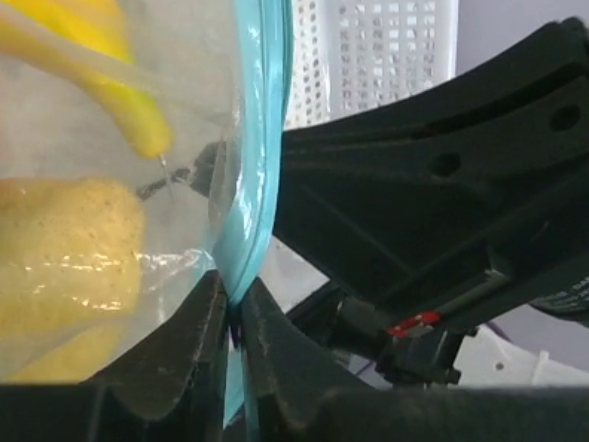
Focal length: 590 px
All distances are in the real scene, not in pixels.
How far would I have to move to get from the spot at pixel (x=554, y=98) to the spot at pixel (x=58, y=219) in a straight line? Reply in plain English.
Answer: About 154 millimetres, straight-line.
How far away from the viewer does the spot at pixel (x=58, y=219) sit? Reply in plain English.
Answer: About 186 millimetres.
Looking at this photo, what's the depth of the spot at pixel (x=554, y=98)? Reply in plain English.
Answer: 166 millimetres.
what is distance of the spot at pixel (x=15, y=296) to the camera
Reply in plain English.
Answer: I'd estimate 176 millimetres.
Does the spot at pixel (x=539, y=207) lie beyond 300 millimetres of the camera?
Answer: no
Estimate the depth separation of the spot at pixel (x=156, y=225) relative to the spot at pixel (x=301, y=343). Reply in plain English.
Answer: I'd say 103 millimetres.
Taking depth into account, what's the distance between the spot at pixel (x=539, y=207) and the spot at pixel (x=15, y=296)? Reply in plain English.
Answer: Roughly 159 millimetres in a straight line.
